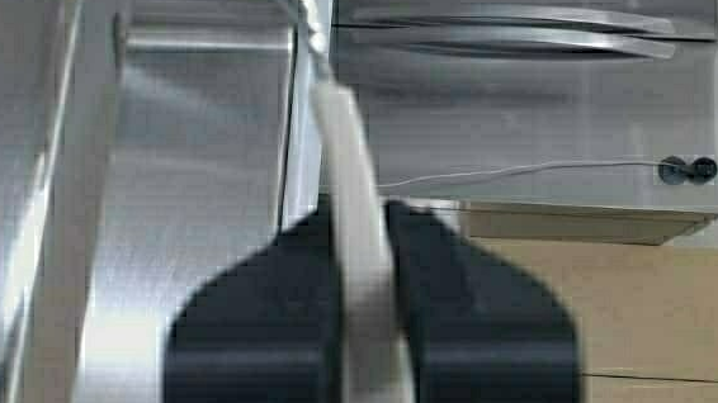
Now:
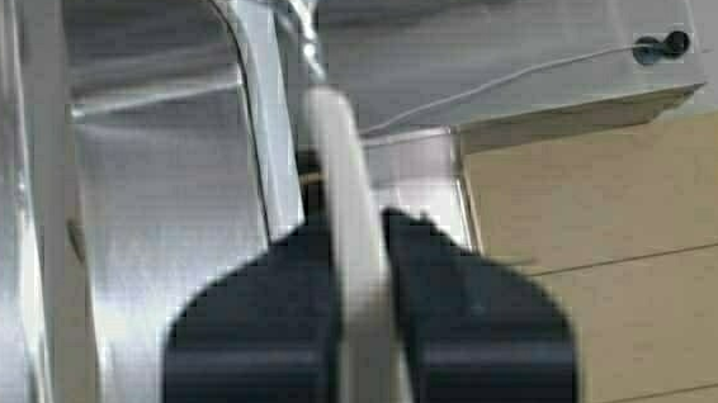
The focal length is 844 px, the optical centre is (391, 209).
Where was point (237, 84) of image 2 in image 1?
[286, 48]
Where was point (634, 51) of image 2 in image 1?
[659, 168]
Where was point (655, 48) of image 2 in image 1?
[681, 170]
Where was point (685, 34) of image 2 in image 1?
[714, 163]
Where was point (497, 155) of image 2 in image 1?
[500, 246]
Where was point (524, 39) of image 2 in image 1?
[551, 135]
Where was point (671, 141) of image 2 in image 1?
[676, 268]
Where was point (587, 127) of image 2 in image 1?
[596, 236]
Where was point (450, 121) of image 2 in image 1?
[461, 194]
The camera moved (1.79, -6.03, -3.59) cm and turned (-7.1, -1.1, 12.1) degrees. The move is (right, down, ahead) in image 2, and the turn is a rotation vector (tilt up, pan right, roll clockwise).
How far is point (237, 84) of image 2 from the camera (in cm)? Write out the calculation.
Match in image 1: (286, 48)
Lens distortion: small
With the camera's turn undone = (286, 48) rotated by (7.1, 1.1, -12.1) degrees = (256, -37)
Shift in y = -37 − 84 = -121 px
Pixels from centre = -37 − 209 = -246 px
Depth = (focal length × move down − pixels from centre × move ahead) ÷ shift = (844 × (-6.03) − (-246) × (-3.59)) ÷ (-121) = (-5089.32 − 883.14) ÷ (-121) = -5972.46 ÷ (-121) = 49.4 cm
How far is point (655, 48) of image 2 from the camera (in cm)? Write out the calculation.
Match in image 1: (681, 170)
Lens distortion: small
With the camera's turn undone = (681, 170) rotated by (7.1, 1.1, -12.1) degrees = (678, 1)
Shift in y = 1 − 48 = -47 px
Pixels from centre = 1 − 209 = -208 px
Depth = (focal length × move down − pixels from centre × move ahead) ÷ shift = (844 × (-6.03) − (-208) × (-3.59)) ÷ (-47) = (-5089.32 − 746.72) ÷ (-47) = -5836.04 ÷ (-47) = 124.2 cm
